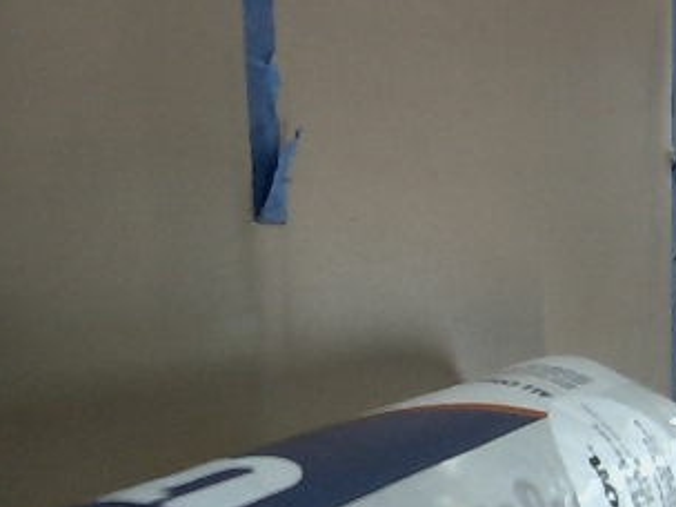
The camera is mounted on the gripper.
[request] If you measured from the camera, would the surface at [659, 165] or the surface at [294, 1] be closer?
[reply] The surface at [294, 1]
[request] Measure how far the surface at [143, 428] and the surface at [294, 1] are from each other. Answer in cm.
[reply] Approximately 10.7 centimeters
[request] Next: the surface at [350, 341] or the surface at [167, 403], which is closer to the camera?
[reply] The surface at [167, 403]
